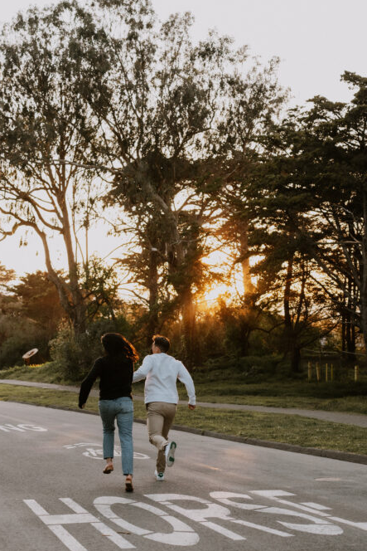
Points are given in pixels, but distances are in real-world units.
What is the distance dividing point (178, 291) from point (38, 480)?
86.5 ft

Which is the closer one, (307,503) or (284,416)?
(307,503)

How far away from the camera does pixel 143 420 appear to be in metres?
21.6

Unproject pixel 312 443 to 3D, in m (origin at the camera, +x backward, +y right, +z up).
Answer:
(-14.79, 2.35, -3.05)

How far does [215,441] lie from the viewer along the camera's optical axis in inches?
650

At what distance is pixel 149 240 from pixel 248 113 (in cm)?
785

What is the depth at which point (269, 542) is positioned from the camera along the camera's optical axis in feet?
22.3

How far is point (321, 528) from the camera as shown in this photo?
292 inches

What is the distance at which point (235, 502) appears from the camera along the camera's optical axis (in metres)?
8.81

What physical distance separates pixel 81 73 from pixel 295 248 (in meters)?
14.2

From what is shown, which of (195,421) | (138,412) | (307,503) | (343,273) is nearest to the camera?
(307,503)

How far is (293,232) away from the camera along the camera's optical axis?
93.7 ft

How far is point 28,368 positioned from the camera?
53928 millimetres

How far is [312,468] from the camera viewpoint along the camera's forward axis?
1212 cm

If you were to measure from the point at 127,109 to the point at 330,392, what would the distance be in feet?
52.0

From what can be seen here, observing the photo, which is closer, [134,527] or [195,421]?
[134,527]

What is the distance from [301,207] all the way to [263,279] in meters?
6.80

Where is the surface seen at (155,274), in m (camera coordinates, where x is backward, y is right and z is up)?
(-39.07, -1.35, 0.06)

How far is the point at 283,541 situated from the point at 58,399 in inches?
930

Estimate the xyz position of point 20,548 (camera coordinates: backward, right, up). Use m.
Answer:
(-6.54, -1.31, -2.19)

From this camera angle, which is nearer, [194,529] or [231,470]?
[194,529]

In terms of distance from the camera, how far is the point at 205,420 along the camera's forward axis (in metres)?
20.0

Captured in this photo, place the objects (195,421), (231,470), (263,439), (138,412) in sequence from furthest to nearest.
1. (138,412)
2. (195,421)
3. (263,439)
4. (231,470)
